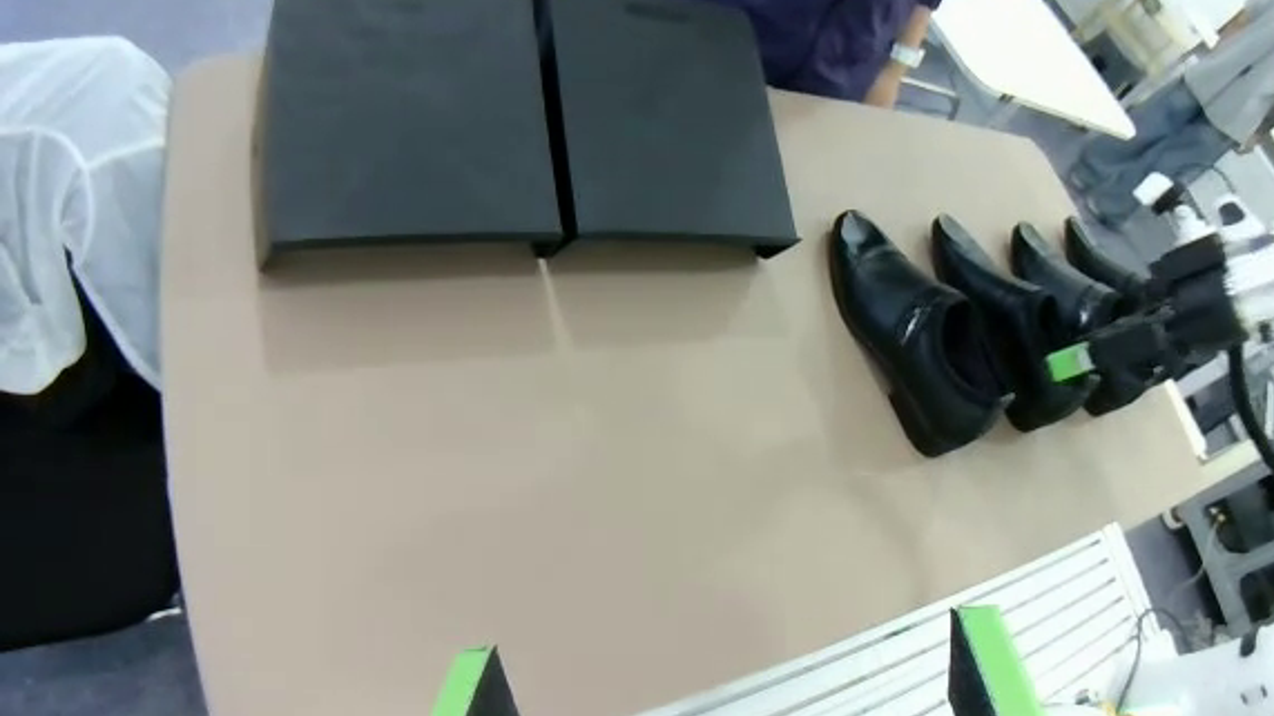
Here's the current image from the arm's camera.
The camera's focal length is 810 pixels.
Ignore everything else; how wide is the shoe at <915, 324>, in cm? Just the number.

10.6

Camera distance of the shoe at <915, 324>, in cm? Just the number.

72.2

